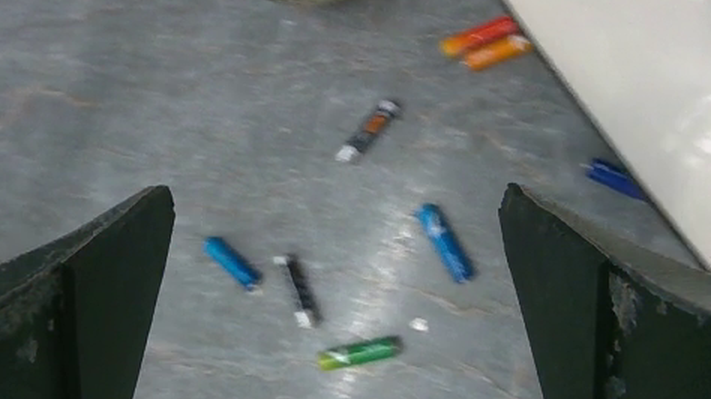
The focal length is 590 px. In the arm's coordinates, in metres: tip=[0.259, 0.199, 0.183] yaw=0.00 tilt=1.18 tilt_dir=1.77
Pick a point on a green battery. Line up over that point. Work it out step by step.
Green battery: at (383, 348)
Where the gripper would land: (479, 235)
Error right in the picture: about -0.052 m
Error up in the picture: about -0.055 m
Picture right, in the arm's axes = (cos(yaw), sin(yaw)) = (cos(0.00), sin(0.00)) = (1.000, 0.000)
Picture up, in the arm's axes = (-sin(yaw), cos(yaw)) = (0.000, 1.000)
Move = error right * picture right + error up * picture up = -0.052 * (1.000, 0.000) + (-0.055) * (0.000, 1.000) = (-0.052, -0.055) m
Goal = tip + move = (0.259, 0.199) + (-0.052, -0.055) = (0.207, 0.144) m
Distance to move = sqrt((-0.052)^2 + (-0.055)^2) = 0.076 m
Lined up before the move (within 0.02 m)? 0.076 >= 0.02, so no
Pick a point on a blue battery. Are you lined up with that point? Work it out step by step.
Blue battery: at (443, 237)
Where the gripper would land: (479, 235)
Error right in the picture: about -0.017 m
Error up in the picture: about 0.000 m
Picture right, in the arm's axes = (cos(yaw), sin(yaw)) = (cos(0.00), sin(0.00)) = (1.000, 0.000)
Picture up, in the arm's axes = (-sin(yaw), cos(yaw)) = (0.000, 1.000)
Move = error right * picture right + error up * picture up = -0.017 * (1.000, 0.000) + 0.000 * (0.000, 1.000) = (-0.017, 0.000) m
Goal = tip + move = (0.259, 0.199) + (-0.017, 0.000) = (0.242, 0.199) m
Distance to move = sqrt((-0.017)^2 + 0.000^2) = 0.017 m
Lined up (within 0.02 m)? 0.017 < 0.02, so yes
